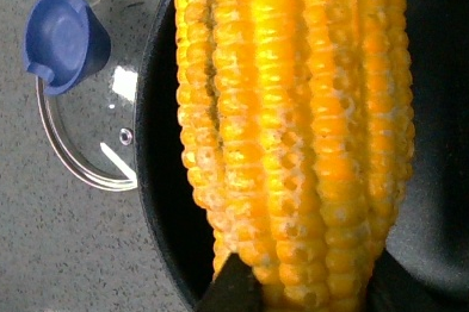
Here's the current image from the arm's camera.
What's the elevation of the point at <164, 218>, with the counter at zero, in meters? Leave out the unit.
0.081
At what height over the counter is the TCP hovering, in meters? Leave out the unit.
0.117
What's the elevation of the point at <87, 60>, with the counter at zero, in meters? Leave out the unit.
0.051
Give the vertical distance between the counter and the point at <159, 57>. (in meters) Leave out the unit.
0.084
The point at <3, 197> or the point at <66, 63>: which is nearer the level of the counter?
point at <3, 197>
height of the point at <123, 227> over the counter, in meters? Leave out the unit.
0.000
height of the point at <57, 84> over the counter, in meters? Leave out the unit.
0.053
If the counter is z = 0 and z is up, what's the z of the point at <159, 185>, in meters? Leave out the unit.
0.080
